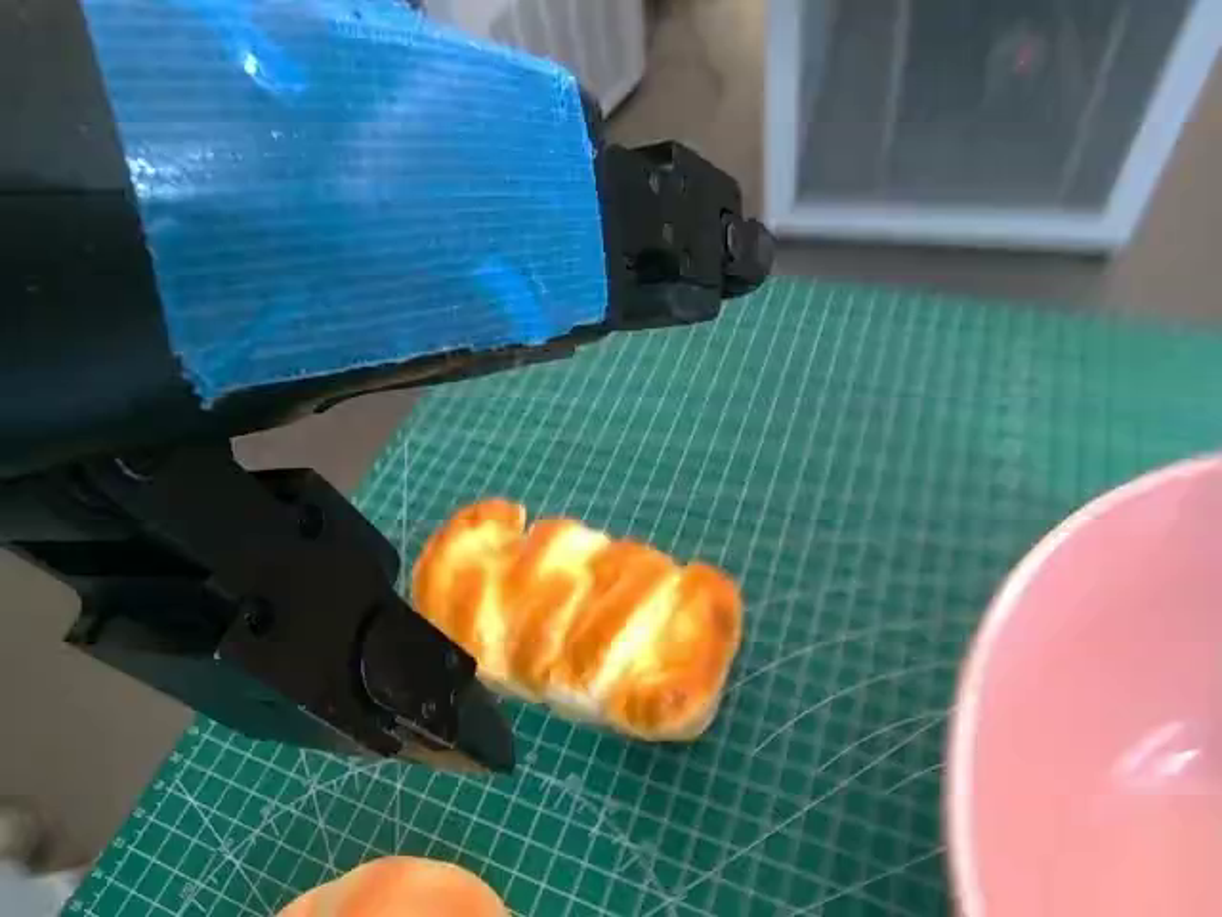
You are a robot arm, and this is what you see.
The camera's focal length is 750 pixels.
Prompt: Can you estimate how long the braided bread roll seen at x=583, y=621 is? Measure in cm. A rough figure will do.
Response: 11 cm

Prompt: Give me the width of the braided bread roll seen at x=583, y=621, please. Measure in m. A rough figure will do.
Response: 0.06 m

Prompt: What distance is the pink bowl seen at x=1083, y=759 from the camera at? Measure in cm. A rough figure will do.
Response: 19 cm

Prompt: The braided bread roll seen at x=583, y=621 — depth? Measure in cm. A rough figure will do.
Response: 22 cm

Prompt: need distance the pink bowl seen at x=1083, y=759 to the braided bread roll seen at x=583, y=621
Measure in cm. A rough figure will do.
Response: 14 cm

